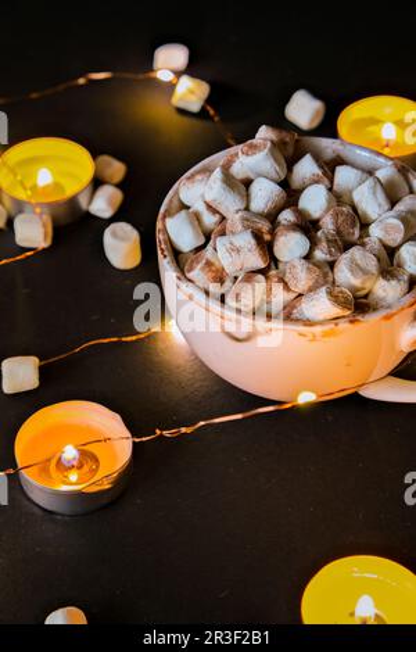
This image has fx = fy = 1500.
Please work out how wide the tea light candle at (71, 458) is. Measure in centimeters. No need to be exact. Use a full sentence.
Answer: To fit around the tea light candle at (71, 458), the fingers should spread 4 centimetres.
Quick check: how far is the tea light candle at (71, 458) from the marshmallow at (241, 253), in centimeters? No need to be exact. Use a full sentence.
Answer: distance from the tea light candle at (71, 458) to the marshmallow at (241, 253) is roughly 9 centimetres
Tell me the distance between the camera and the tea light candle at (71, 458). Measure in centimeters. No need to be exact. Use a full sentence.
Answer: The scene depth at the tea light candle at (71, 458) is 48 centimetres.
